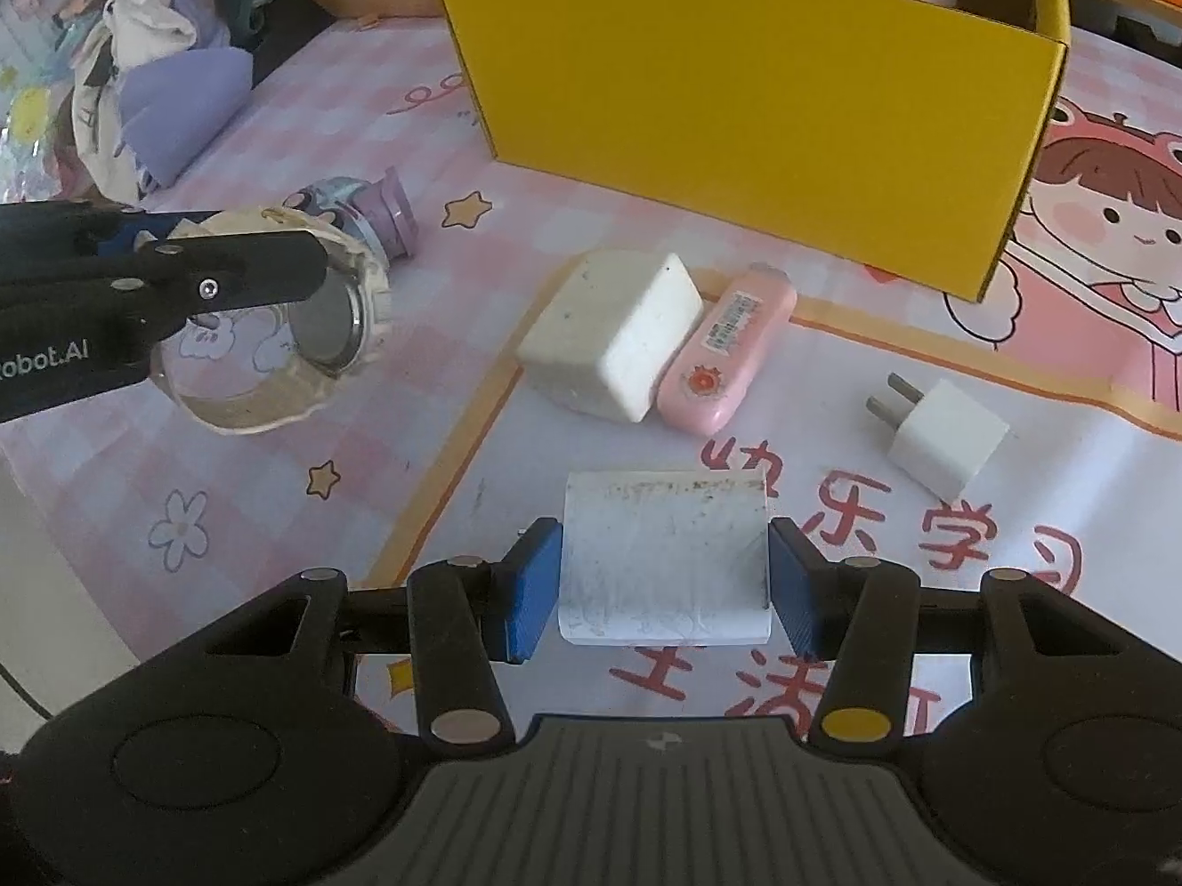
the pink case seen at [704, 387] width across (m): 0.025
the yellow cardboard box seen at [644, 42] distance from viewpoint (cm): 21.6
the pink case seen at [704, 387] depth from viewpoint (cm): 21.1
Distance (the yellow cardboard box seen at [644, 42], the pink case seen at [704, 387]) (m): 0.124
